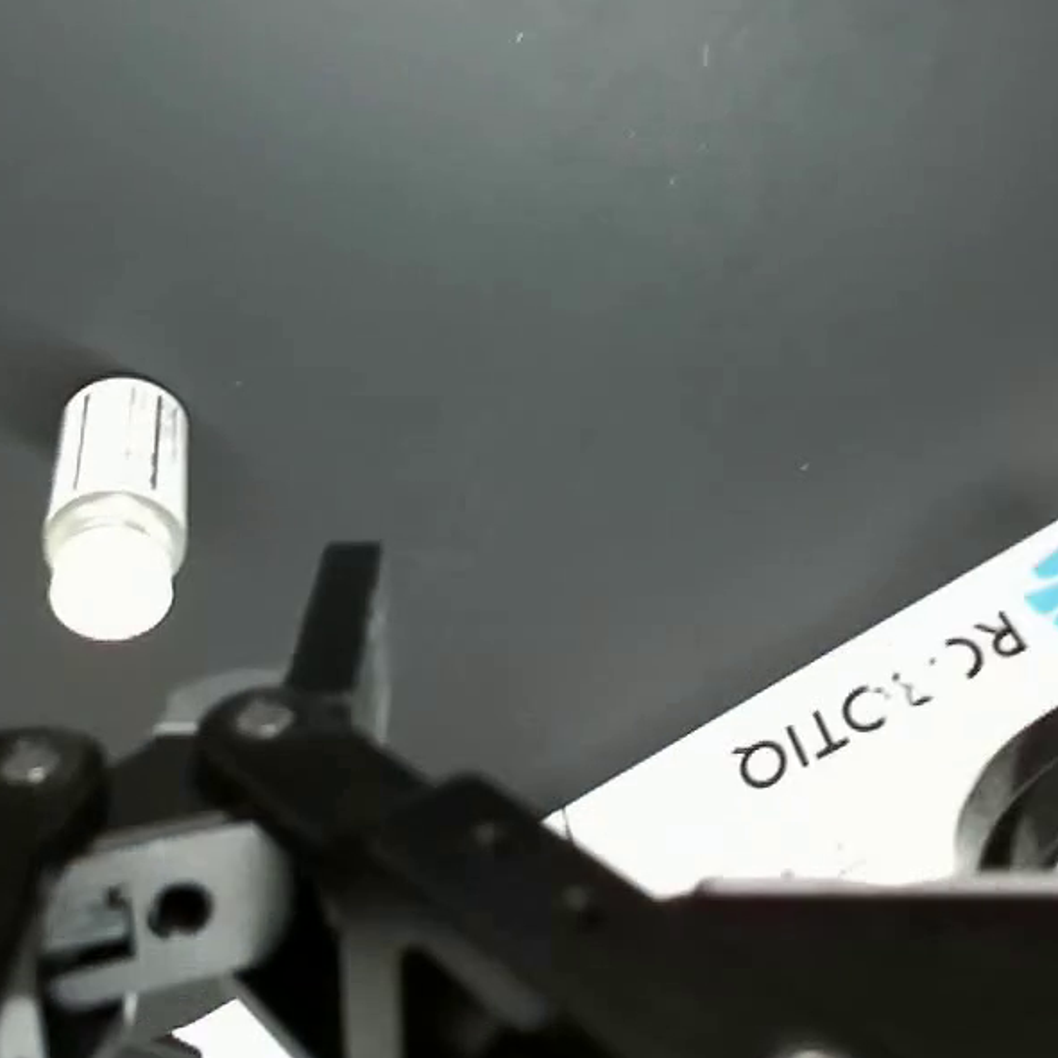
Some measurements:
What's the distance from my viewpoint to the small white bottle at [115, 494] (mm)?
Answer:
470 mm or so.
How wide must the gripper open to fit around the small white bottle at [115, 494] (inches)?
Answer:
Around 1.9 in, I'd say.
